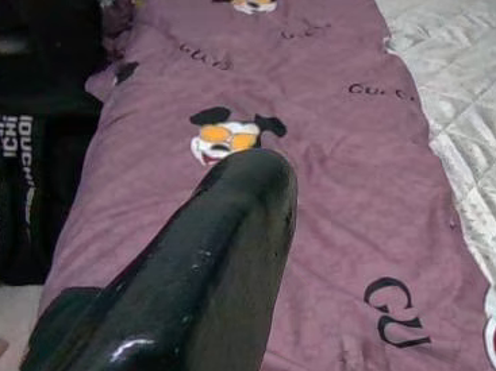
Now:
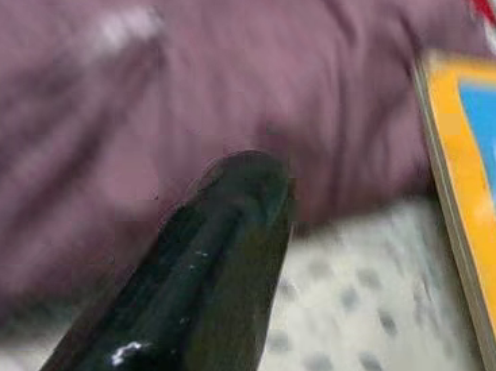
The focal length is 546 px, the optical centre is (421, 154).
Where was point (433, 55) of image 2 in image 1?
out of view
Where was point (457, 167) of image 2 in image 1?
out of view
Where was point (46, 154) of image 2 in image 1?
out of view
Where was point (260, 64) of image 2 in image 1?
out of view
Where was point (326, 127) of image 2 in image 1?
out of view
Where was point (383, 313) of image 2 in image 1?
out of view
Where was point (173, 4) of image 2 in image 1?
out of view
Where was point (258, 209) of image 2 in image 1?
on the gripper
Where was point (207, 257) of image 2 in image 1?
on the gripper
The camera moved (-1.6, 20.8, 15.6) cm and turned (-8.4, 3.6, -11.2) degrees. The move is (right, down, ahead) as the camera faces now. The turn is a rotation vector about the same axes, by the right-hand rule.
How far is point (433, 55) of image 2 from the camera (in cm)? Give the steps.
Same point in image 1: out of view, so can't triangulate
Estimated depth ≈ 26.1 cm
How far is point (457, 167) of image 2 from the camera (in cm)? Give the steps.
Same point in image 1: out of view, so can't triangulate
Estimated depth ≈ 22.2 cm
